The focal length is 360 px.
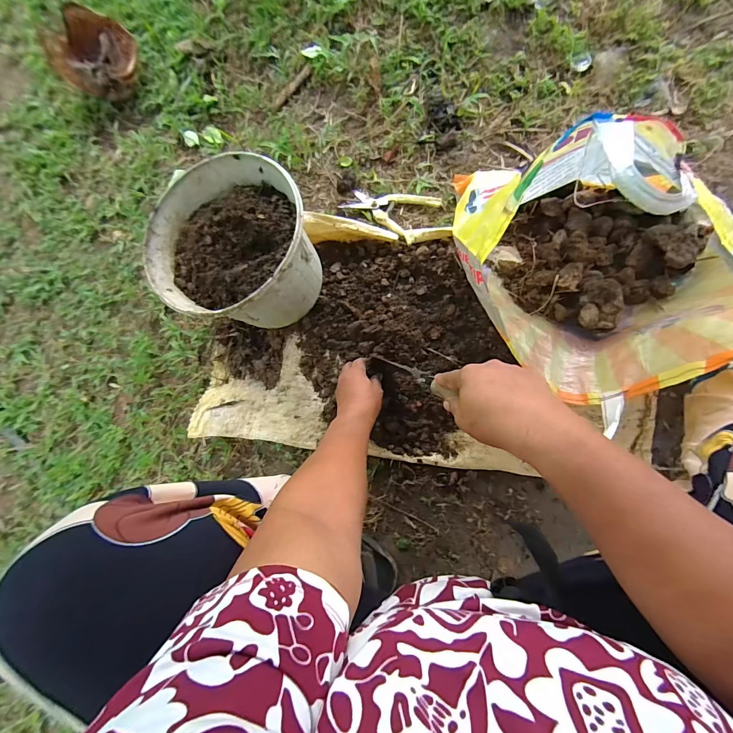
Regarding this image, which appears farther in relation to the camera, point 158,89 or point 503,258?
point 158,89

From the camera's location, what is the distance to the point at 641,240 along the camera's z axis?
0.543 m

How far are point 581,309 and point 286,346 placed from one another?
476mm

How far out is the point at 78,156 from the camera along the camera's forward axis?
2.497 ft

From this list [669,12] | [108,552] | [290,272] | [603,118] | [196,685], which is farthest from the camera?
[669,12]

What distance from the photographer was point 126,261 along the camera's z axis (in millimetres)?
709

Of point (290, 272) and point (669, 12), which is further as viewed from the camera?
point (669, 12)

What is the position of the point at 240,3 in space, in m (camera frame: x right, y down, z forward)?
(-0.261, -0.756, 0.745)

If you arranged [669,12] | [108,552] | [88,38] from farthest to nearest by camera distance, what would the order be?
[88,38], [669,12], [108,552]

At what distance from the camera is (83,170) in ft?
2.494

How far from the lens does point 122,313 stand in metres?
0.699

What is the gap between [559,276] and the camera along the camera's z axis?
0.529 metres

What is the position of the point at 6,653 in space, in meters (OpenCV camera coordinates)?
(-0.220, 0.175, 0.220)

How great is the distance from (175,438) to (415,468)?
0.433m

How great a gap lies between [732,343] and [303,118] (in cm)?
77.7

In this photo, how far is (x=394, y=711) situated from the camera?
16.1 cm

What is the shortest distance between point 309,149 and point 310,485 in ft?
2.120

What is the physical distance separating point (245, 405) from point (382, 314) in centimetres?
28.8

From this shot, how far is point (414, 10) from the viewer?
66.8cm

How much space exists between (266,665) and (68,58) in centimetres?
108.8

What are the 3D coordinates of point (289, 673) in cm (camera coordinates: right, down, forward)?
(-3.6, 14.3, 16.8)

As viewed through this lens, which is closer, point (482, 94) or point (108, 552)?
point (108, 552)

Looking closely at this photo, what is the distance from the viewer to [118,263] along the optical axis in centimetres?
70.4
